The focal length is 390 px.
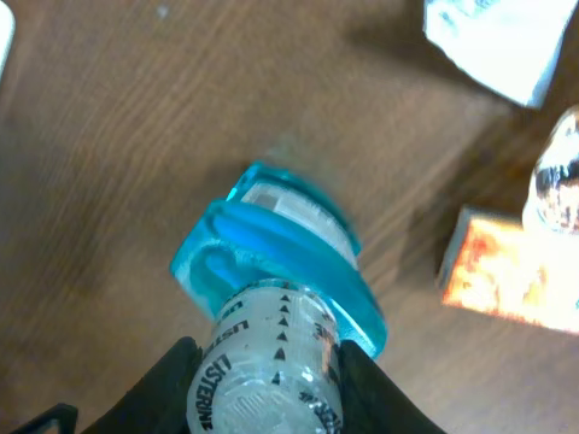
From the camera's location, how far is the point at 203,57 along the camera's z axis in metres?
0.222

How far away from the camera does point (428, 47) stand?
0.673 feet

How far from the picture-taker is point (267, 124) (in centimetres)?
23.0

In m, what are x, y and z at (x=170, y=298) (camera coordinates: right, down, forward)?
(-0.087, 0.059, 0.281)

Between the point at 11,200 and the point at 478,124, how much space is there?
31.3cm

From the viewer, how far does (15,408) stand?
0.349 m

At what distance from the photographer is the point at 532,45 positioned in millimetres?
184

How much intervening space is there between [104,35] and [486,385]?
329mm

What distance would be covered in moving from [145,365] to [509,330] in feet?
0.863

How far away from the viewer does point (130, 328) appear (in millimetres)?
296

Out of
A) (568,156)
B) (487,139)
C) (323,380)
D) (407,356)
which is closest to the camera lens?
(323,380)

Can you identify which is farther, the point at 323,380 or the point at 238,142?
the point at 238,142

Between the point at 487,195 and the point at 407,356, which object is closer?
the point at 487,195

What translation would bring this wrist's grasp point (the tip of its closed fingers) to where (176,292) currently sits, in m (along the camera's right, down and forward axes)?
(-0.076, 0.020, 0.184)

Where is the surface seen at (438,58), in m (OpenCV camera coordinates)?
(0.077, -0.082, 0.206)

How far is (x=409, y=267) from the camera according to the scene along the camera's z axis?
0.247 metres

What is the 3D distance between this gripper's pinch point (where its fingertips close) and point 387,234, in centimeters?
16.3

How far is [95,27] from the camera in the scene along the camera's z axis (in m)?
0.224

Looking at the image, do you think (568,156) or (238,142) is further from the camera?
(238,142)

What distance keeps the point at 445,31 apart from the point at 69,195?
24.9 cm

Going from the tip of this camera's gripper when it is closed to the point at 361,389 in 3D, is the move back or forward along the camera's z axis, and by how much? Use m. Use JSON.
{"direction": "back", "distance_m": 0.024}

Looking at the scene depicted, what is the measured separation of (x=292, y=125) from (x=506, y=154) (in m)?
0.117

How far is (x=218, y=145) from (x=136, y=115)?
5.6 cm

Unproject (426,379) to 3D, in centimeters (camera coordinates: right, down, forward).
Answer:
(9.3, 11.1, 27.2)

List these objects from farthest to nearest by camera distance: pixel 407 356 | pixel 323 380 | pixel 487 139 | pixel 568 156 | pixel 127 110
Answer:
pixel 407 356
pixel 127 110
pixel 487 139
pixel 568 156
pixel 323 380

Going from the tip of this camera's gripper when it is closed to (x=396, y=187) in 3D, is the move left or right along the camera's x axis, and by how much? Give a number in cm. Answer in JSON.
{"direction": "right", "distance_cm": 6.8}

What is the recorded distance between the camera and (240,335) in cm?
8.1
